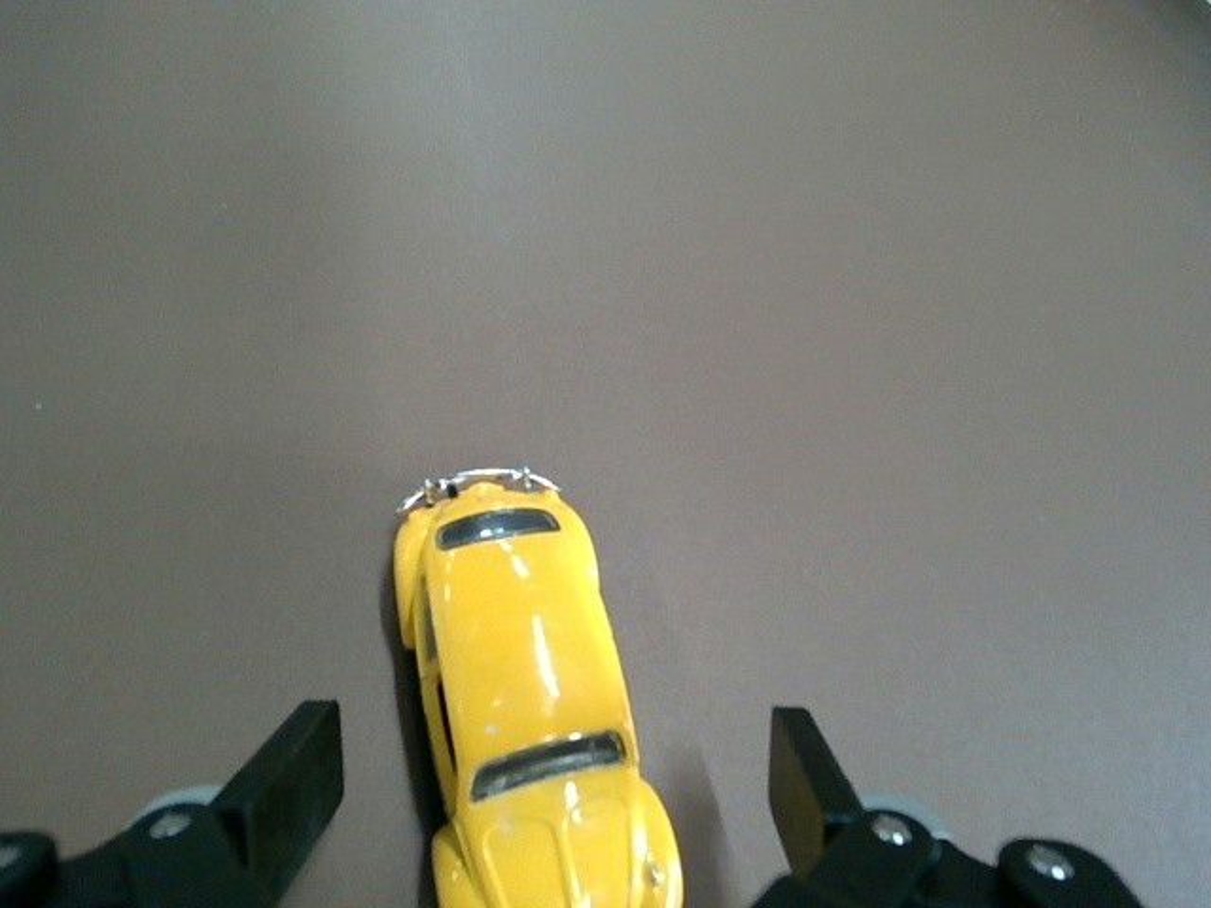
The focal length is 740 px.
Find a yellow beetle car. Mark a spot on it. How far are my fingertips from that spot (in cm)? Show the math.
Where the fingertips would meet: at (562, 723), depth ≈ 16.4 cm
Yellow beetle car: at (557, 821), depth ≈ 13.7 cm
Forward = object depth - fingertip depth = 13.7 - 16.4 = -2.7 cm
Right of the fingertips ≈ 0.1 cm
Down from the fingertips ≈ 0.9 cm
Total distance = √(forward² + right² + down²) = √((-2.7)² + 0.1² + 0.9²) = 2.8 cm
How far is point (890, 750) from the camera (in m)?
0.186
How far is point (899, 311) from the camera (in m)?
0.265
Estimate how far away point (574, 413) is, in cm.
21.4
